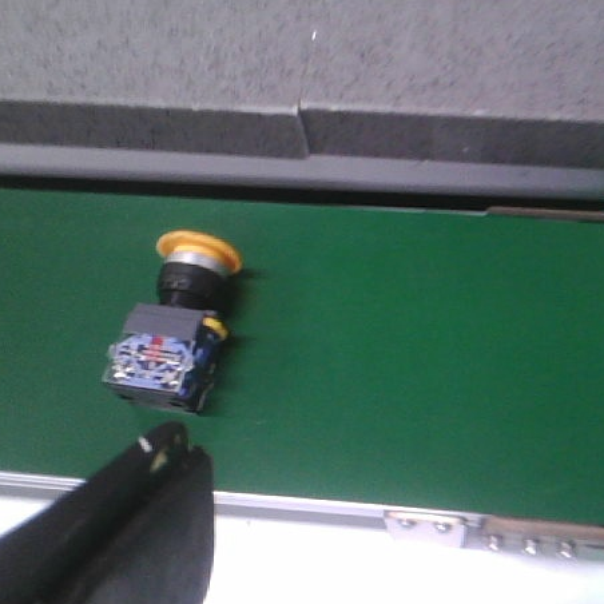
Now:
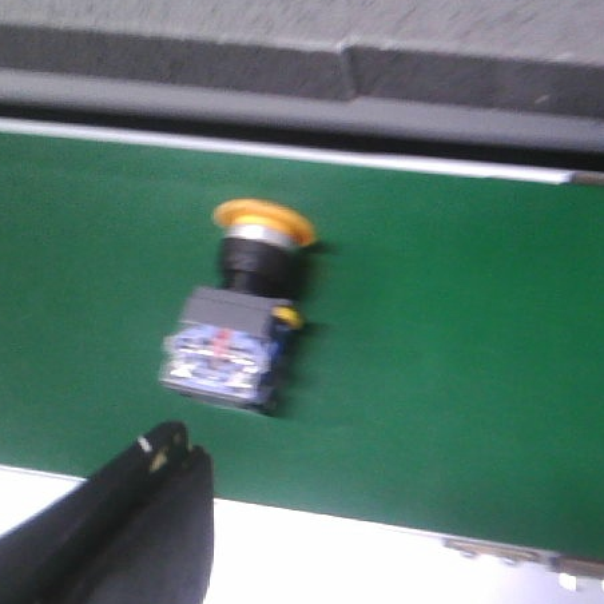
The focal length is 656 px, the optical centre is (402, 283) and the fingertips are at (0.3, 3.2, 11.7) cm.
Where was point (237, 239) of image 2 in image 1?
[174, 264]
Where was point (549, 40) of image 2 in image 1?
[467, 100]
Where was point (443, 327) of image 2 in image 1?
[362, 335]
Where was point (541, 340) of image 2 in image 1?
[455, 343]
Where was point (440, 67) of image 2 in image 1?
[380, 125]
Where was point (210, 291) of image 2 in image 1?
[148, 306]
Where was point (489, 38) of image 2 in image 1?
[418, 99]
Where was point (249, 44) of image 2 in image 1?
[219, 110]
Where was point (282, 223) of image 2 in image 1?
[214, 251]
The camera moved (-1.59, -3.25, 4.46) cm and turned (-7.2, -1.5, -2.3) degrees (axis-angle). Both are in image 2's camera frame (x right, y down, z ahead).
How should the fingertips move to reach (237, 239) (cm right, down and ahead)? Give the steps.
Match in image 1: (174, 264)
Lens distortion: small
Corrected for the turn = (174, 264) rotated by (7.2, 1.5, 2.3) degrees = (193, 172)
Shift in y = 172 - 239 = -67 px
Pixels from centre = 172 - 283 = -111 px
Depth = (focal length · move down - pixels from centre · move ahead) / shift = (656 · (-3.25) - (-111) · 4.46) / (-67) = (-2132 - (-495.06)) / (-67) = -1636.94 / (-67) = 24.4 cm
Right of the camera = (x - centre x) · depth / focal length = (237 - 402) · 24.4 / 656 = -6.1 cm
Down from the camera = (y - centre y) · depth / focal length = (239 - 283) · 24.4 / 656 = -1.6 cm
Offset = (right, down, depth) - fingertips = (-6.1, -1.6, 24.4) - (0.3, 3.2, 11.7) = (-6.4, -4.8, 12.7) cm
Between the fingers? no
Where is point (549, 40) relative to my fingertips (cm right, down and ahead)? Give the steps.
Match in image 1: (467, 100)
Lens distortion: small
Corrected for the turn = (467, 100) rotated by (7.2, 1.5, 2.3) degrees = (497, 10)
Shift in x = 497 - 549 = -52 px
Pixels from centre = 497 - 402 = 95 px
Depth = (focal length · move right - pixels from centre · move ahead) / shift = (656 · (-1.59) - 95 · 4.46) / (-52) = (-1043.04 - 423.7) / (-52) = -1466.74 / (-52) = 28.2 cm
Right of the camera = (x - centre x) · depth / focal length = (549 - 402) · 28.2 / 656 = 6.3 cm
Down from the camera = (y - centre y) · depth / focal length = (40 - 283) · 28.2 / 656 = -10.4 cm
Offset = (right, down, depth) - fingertips = (6.3, -10.4, 28.2) - (0.3, 3.2, 11.7) = (6.0, -13.6, 16.5) cm
Between the fingers? no
